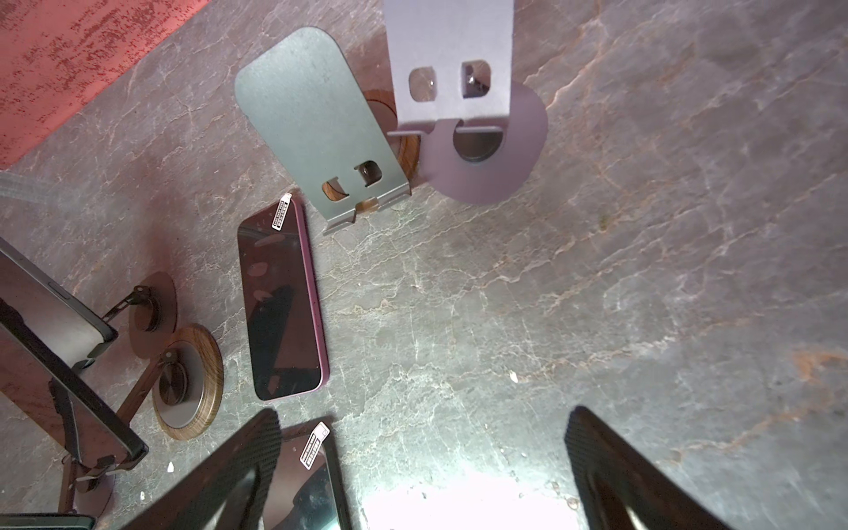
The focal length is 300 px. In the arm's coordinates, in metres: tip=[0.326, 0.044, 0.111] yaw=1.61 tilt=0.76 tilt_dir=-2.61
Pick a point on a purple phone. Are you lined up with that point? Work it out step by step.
Purple phone: at (289, 367)
Where the gripper would land if lowered straight down: (481, 374)
Offset right in the image ≈ -0.146 m
Offset up in the image ≈ -0.002 m
Image right, in the arm's axes = (cos(yaw), sin(yaw)) = (cos(1.61), sin(1.61)) = (-0.039, 0.999)
Image up, in the arm's axes = (-sin(yaw), cos(yaw)) = (-0.999, -0.039)
Move = offset right × image right + offset up × image up = -0.146 × (-0.039, 0.999) + (-0.002) × (-0.999, -0.039) = (0.008, -0.146) m
New position = tip + move = (0.326, 0.044) + (0.008, -0.146) = (0.334, -0.102) m
Distance to move = √(0.008² + (-0.146)²) = 0.146 m
Lined up (within 0.02 m)? 0.146 ≥ 0.02, so no
